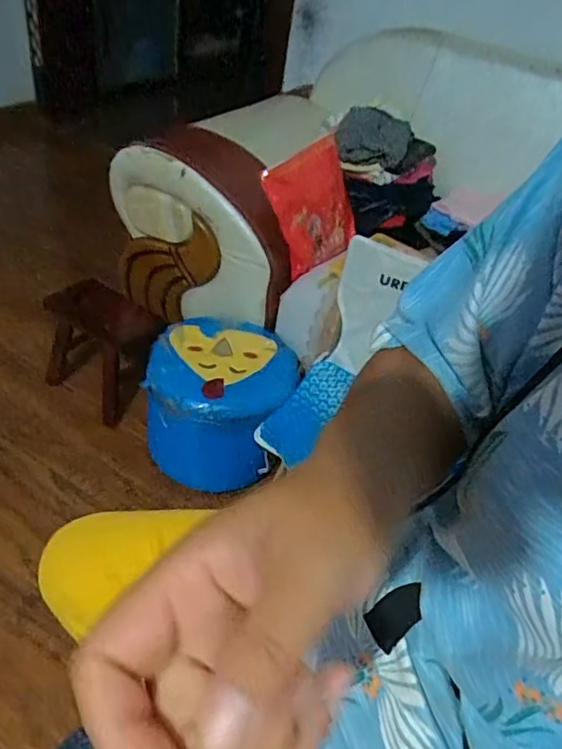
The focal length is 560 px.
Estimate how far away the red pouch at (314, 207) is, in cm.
114.4
